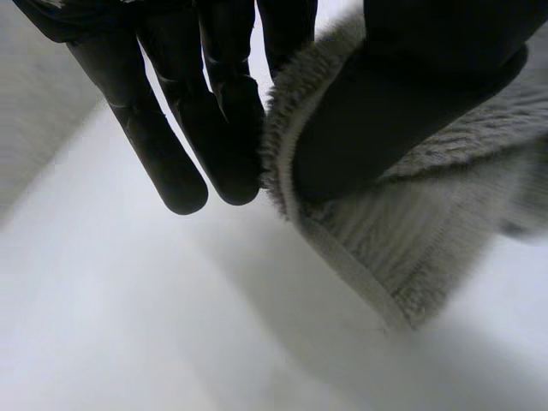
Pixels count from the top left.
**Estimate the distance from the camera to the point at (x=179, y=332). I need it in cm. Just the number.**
24

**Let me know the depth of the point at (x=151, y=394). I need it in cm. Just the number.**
22

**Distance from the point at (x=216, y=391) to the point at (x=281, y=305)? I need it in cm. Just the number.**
7

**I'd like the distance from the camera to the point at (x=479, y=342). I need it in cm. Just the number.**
17

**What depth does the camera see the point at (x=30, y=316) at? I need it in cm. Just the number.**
36

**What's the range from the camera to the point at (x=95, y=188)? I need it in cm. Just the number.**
43

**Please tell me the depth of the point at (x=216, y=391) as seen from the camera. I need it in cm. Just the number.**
21

